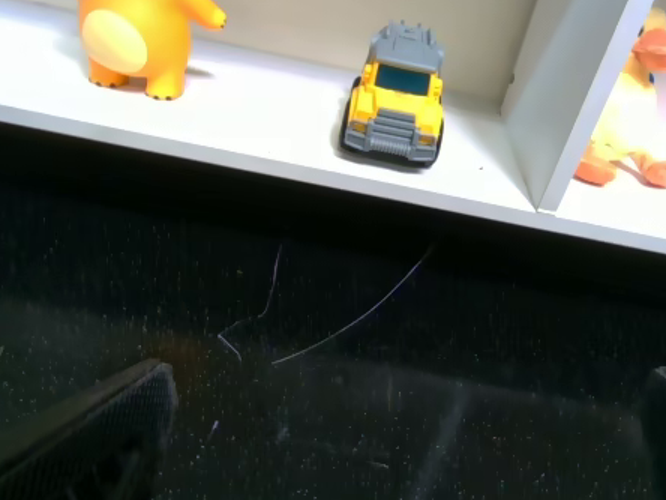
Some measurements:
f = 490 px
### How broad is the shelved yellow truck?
5.4 cm or so.

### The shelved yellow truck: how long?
I make the shelved yellow truck about 8.2 cm.

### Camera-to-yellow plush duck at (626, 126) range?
Roughly 34.4 cm.

